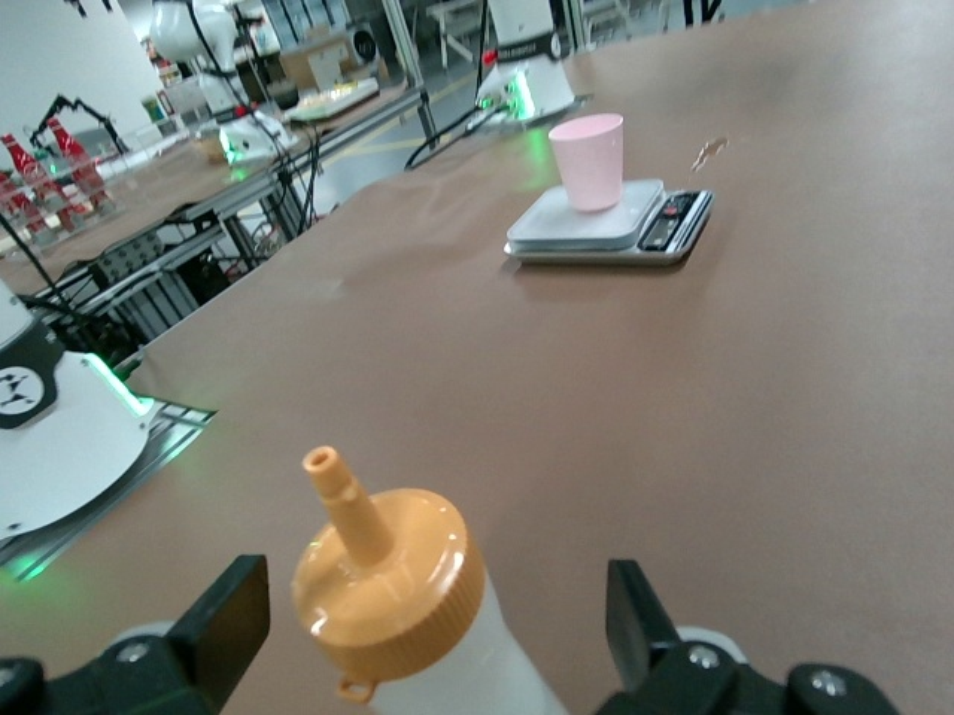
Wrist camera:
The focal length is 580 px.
> Do we move right or left to line up with the orange nozzle cap located at column 391, row 598?
A) right
B) left
B
> how far away is the orange nozzle cap located at column 391, row 598 from the camera in this shot
A) 15 cm
B) 7 cm
A
